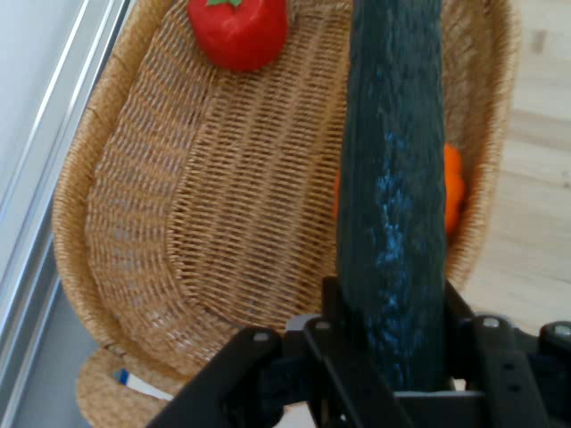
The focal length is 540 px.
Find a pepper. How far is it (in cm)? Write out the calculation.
Location: (238, 30)
Edge pixels: (194, 36), (286, 36)
Size in the image = 286 - 194 = 92 px
Physical size ~ 7.1 cm
Distance from the camera = focal length * physical size / size in the image = 540 * 7.1 / 92 = 41.7 cm
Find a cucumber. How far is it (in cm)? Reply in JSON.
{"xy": [393, 197], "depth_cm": 14.2}
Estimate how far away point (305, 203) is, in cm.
38.6
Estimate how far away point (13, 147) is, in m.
0.416
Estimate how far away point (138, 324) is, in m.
0.345
